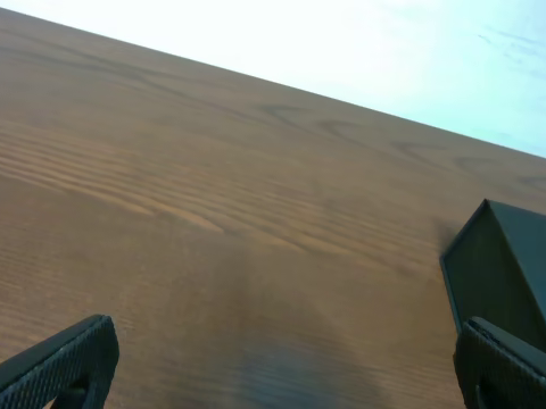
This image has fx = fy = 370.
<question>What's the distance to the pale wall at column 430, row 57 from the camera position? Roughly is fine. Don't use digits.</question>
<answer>Twenty-two inches.</answer>
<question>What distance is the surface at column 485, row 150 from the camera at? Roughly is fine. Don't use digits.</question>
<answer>Twenty-three inches.</answer>
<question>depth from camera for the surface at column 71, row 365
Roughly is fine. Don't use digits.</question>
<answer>Three inches.</answer>
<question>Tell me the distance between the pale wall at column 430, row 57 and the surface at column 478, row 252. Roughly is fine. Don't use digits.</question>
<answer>Fifteen inches.</answer>
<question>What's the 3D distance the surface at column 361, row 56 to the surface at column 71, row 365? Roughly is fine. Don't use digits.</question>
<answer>Twenty-three inches.</answer>
